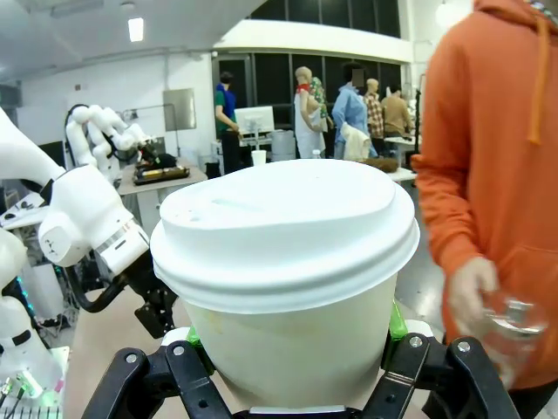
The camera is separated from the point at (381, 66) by 22.0 feet.
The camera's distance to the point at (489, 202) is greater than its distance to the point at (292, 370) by 1.0 feet.
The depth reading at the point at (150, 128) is 19.1 feet.
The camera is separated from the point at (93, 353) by 1.9 feet.
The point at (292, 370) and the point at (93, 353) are 2.3 feet apart.
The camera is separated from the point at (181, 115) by 19.7 feet.
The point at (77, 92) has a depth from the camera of 16.6 feet.
